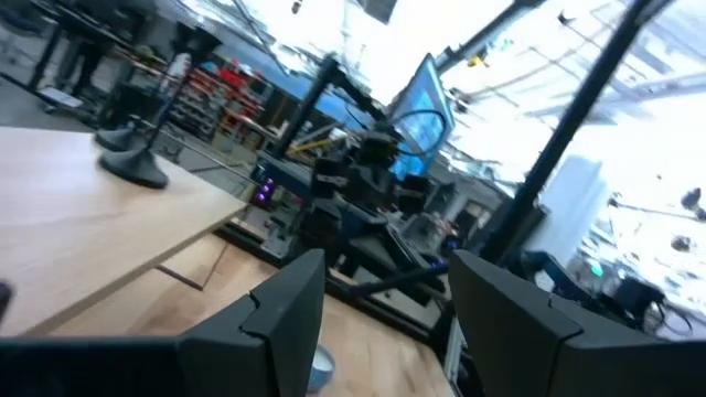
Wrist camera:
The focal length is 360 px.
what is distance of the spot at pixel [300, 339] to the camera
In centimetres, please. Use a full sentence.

The z-distance from the camera to the spot at pixel [300, 339] is 8 centimetres.

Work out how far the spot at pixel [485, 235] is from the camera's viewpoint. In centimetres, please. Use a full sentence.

From the lens, the spot at pixel [485, 235] is about 82 centimetres away.

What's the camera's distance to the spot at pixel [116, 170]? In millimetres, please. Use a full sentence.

The spot at pixel [116, 170] has a depth from the camera of 360 millimetres.

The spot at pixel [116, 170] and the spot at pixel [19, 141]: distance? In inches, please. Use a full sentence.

Taking depth into account, the spot at pixel [116, 170] and the spot at pixel [19, 141] are 3 inches apart.

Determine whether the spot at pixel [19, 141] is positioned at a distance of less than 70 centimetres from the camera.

yes

